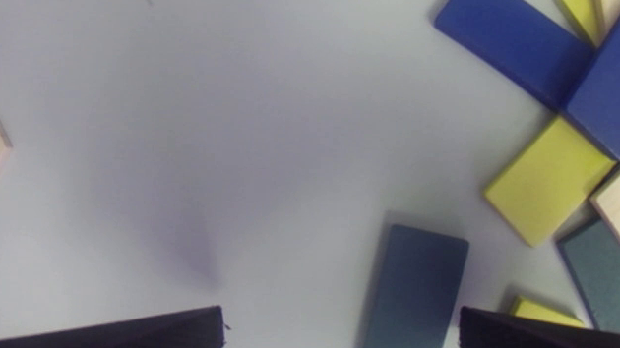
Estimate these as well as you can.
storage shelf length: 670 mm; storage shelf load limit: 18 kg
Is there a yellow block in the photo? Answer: Yes, there is.
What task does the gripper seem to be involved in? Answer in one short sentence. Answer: It seems to be picking up or sorting coloured blocks on a pale surface.
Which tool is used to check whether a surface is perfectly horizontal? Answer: A spirit level
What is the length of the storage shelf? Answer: 670 mm
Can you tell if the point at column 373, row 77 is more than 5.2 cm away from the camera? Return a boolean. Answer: true
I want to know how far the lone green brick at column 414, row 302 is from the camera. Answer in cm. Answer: 11.5 cm
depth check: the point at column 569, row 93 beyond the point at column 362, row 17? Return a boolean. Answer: false
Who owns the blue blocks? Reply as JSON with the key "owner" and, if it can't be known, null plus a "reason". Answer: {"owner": null, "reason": "The photo can't show who owns the blocks."}
